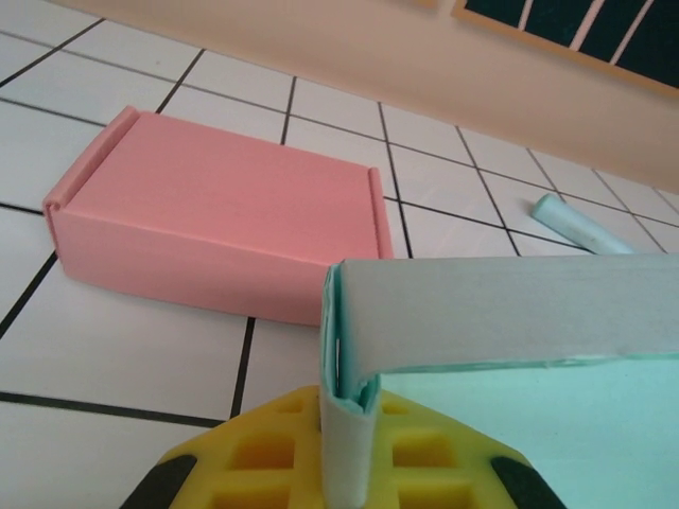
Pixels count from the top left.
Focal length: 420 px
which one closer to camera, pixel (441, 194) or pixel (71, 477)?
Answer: Pixel (71, 477).
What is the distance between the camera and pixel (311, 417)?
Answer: 0.077m.
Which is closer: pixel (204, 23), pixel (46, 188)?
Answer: Pixel (46, 188).
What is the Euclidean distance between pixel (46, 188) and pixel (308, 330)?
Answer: 0.169m.
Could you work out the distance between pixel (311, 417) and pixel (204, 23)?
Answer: 0.498m.
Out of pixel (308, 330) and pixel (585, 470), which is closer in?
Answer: Pixel (585, 470).
